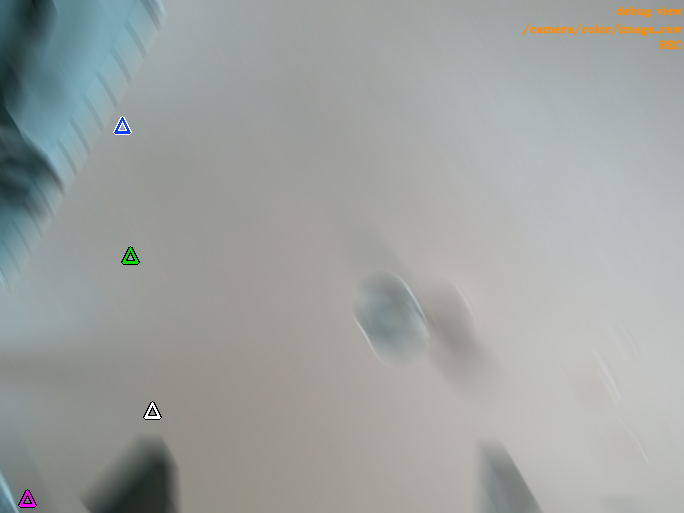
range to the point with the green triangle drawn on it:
68 cm
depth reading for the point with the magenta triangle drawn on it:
77 cm
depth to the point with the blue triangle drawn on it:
70 cm
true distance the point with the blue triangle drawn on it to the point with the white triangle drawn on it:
37 cm
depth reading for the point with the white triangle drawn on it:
65 cm
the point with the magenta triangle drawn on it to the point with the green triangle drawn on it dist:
41 cm
